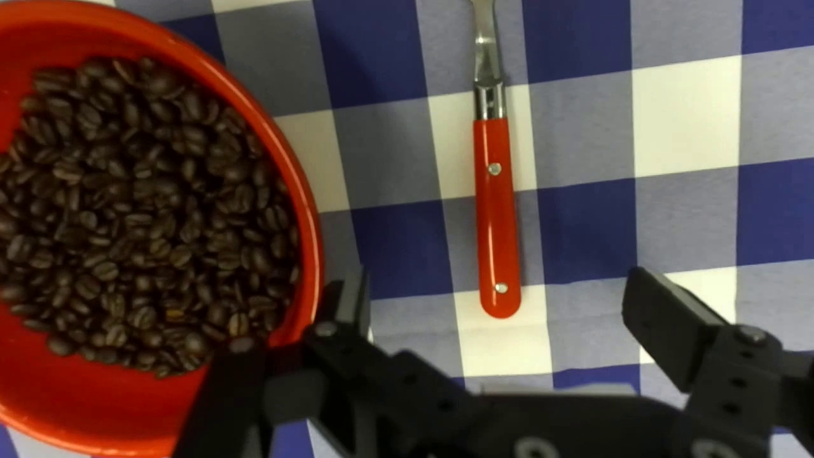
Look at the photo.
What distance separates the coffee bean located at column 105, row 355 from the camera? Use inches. Estimated at 8.0 inches.
